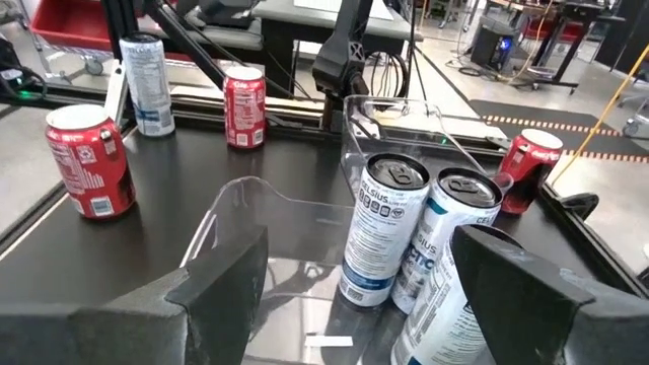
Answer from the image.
<question>i need the depth for the spot at (469, 139)
a) 27.1 inches
b) 115.8 inches
c) 239.3 inches
d) 56.0 inches</question>
<answer>a</answer>
<question>If I'm looking through this camera, how far away is the spot at (65, 42)?
a) 88.8 inches
b) 155.3 inches</question>
<answer>a</answer>
<question>hey which is further back, the spot at (390, 326) or the spot at (507, 168)
a) the spot at (507, 168)
b) the spot at (390, 326)</question>
<answer>a</answer>
<question>Estimate the true distance between the spot at (469, 139) and the spot at (295, 249).
a) 36.7 inches
b) 19.2 inches
c) 134.4 inches
d) 70.2 inches</question>
<answer>b</answer>
<question>How far does the camera sit from the spot at (295, 249)?
a) 14.8 inches
b) 31.8 inches
c) 6.8 inches</question>
<answer>a</answer>
<question>What is the distance between the camera and the spot at (462, 132)?
a) 28.3 inches
b) 15.5 inches</question>
<answer>a</answer>
